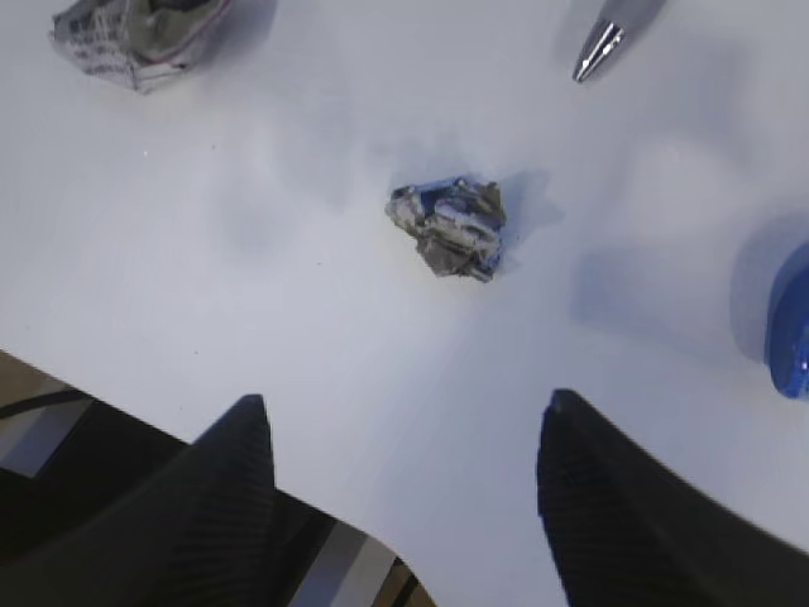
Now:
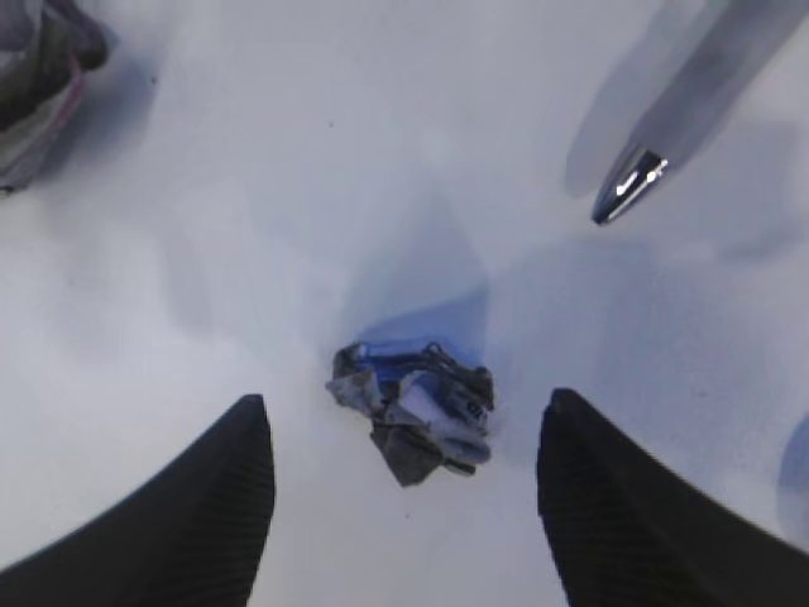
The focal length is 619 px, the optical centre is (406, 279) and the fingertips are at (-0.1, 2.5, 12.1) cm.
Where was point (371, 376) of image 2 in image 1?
[416, 194]
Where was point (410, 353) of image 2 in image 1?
[444, 187]
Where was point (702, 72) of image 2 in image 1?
out of view
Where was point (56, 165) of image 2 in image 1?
[210, 56]
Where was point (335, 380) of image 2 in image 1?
[392, 200]
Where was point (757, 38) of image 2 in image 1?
out of view
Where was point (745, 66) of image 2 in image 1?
out of view
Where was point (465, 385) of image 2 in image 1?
[481, 197]
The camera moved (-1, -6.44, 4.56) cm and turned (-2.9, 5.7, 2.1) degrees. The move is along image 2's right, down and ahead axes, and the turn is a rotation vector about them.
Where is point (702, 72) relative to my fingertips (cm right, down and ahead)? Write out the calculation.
In image 1: out of view, so can't triangulate
Depth: about 10.7 cm
Right of the camera = (x - centre x) * depth / focal length = (702 - 406) * 10.7 / 619 = 5.1 cm
Down from the camera = (y - centre y) * depth / focal length = (72 - 279) * 10.7 / 619 = -3.6 cm
From the fingertips = (right, down, depth) - fingertips = (5.1, -3.6, 10.7) - (-0.1, 2.5, 12.1) = (5.2, -6.1, -1.4) cm
Is that point where the fingertips would close? no
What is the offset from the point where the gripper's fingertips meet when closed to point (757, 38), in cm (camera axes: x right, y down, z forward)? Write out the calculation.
In image 1: out of view, so can't triangulate
Depth: about 10.5 cm
Right of the camera = (x - centre x) * depth / focal length = (757 - 406) * 10.5 / 619 = 6.0 cm
Down from the camera = (y - centre y) * depth / focal length = (38 - 279) * 10.5 / 619 = -4.1 cm
From the fingertips = (right, down, depth) - fingertips = (6.0, -4.1, 10.5) - (-0.1, 2.5, 12.1) = (6.1, -6.6, -1.6) cm
Is that point where the fingertips would close? no
